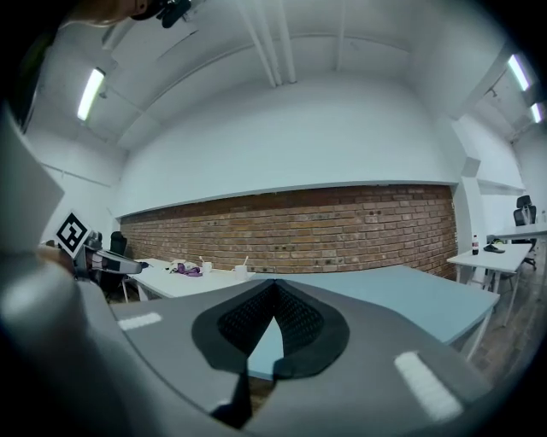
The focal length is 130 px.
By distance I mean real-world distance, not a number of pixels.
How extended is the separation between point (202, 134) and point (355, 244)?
1.879 meters

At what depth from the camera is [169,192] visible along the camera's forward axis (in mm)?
1245

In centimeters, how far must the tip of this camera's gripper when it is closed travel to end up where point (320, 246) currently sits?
90.1

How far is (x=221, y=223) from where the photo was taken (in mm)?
1143

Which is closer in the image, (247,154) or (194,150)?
(247,154)

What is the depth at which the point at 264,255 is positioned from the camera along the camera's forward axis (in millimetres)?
1012

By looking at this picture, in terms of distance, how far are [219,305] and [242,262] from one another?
3.506 feet

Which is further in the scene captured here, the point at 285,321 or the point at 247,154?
the point at 247,154

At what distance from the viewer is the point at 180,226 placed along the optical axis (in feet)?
4.176

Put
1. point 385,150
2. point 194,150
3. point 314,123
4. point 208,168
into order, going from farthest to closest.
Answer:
1. point 194,150
2. point 208,168
3. point 314,123
4. point 385,150

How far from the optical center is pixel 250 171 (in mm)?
996

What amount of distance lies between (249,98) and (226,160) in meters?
0.818

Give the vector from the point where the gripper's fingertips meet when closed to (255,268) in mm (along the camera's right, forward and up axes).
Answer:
(-159, 906, -364)

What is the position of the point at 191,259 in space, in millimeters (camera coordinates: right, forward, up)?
(-894, 1180, -444)

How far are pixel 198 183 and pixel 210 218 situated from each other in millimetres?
356

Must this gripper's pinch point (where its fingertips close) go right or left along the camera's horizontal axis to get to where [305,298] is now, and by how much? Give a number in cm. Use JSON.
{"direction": "right", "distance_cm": 2.6}

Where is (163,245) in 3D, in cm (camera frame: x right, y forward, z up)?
(-143.5, 132.6, -35.4)

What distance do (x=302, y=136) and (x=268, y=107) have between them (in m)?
0.530

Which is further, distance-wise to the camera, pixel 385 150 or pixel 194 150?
pixel 194 150

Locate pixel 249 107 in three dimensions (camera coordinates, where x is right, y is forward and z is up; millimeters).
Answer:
(-285, 1102, 1166)

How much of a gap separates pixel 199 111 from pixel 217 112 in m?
0.409

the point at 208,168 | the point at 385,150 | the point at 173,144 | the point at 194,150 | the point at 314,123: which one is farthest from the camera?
the point at 173,144

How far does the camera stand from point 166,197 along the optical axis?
4.116ft

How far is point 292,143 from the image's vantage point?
0.939 m

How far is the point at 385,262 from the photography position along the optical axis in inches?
30.86

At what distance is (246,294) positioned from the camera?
0.261 feet

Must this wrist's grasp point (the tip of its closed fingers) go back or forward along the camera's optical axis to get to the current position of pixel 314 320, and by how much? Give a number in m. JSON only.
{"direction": "back", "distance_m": 0.046}
